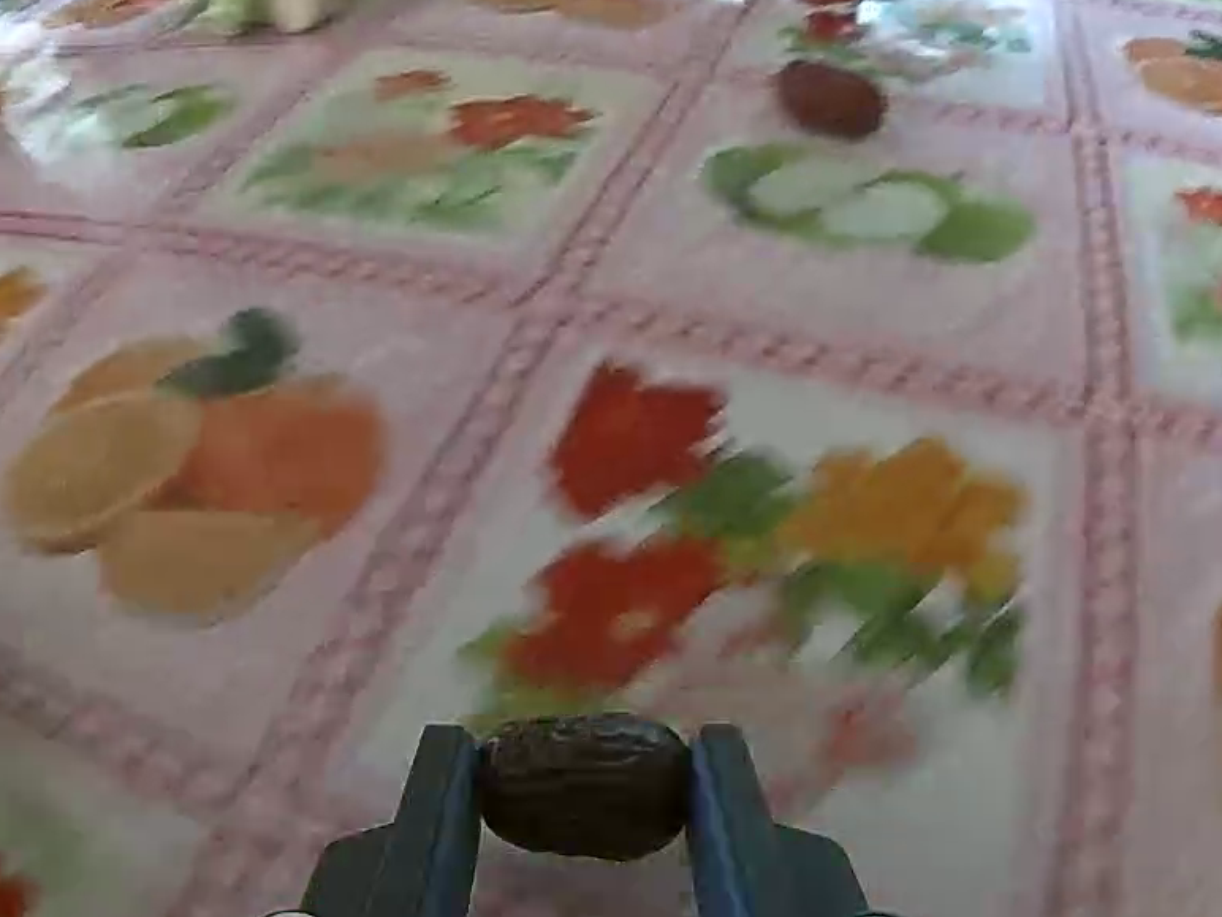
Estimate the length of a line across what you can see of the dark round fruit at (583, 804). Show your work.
True span: about 1.7 cm
Edges: (583, 716), (583, 856)
Apparent span = 856 - 716 = 140 px
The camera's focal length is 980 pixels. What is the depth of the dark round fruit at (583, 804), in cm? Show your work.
Distance = focal length * true span / apparent span = 980 * 1.7 / 140 = 11.9 cm
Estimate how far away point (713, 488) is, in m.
0.18
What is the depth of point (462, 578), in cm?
16.8
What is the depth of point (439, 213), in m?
0.24
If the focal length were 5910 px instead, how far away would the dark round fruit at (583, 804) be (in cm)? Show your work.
Distance = focal length * true span / apparent span = 5910 * 1.7 / 140 = 71.8 cm
